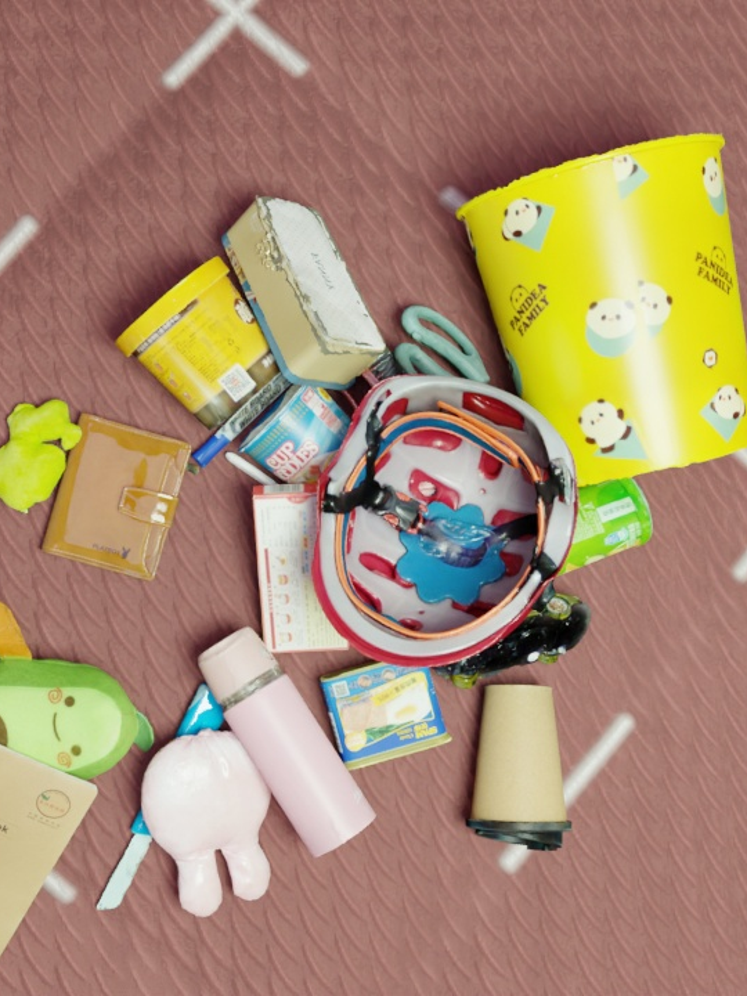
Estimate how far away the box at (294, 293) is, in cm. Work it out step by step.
Edge pixels: (253, 202), (347, 388)
True size across the line of sight: about 18.1 cm
Size in pixels = sqrt((347 - 253)^2 + (388 - 202)^2) = 208 px
Focal length: about 1270 px
Distance = focal length * true size / size in pixels = 1270 * 18.1 / 208 = 110.5 cm
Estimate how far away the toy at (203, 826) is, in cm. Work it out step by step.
Edge pixels: (206, 730), (206, 917)
True size across the line of sight: about 16.3 cm
Size in pixels = 917 - 730 = 187 px
Distance = focal length * true size / size in pixels = 1270 * 16.3 / 187 = 110.7 cm
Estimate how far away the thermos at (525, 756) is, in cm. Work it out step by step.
Edge pixels: (536, 685), (517, 844)
True size across the line of sight: about 14.2 cm
Size in pixels = sqrt((536 - 517)^2 + (844 - 685)^2) = 160 px
Distance = focal length * true size / size in pixels = 1270 * 14.2 / 160 = 112.7 cm
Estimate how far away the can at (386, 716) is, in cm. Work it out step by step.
Edge pixels: (331, 724), (436, 694)
True size across the line of sight: about 9.8 cm
Size in pixels = sqrt((436 - 331)^2 + (724 - 694)^2) = 109 px
Distance = focal length * true size / size in pixels = 1270 * 9.8 / 109 = 114.2 cm
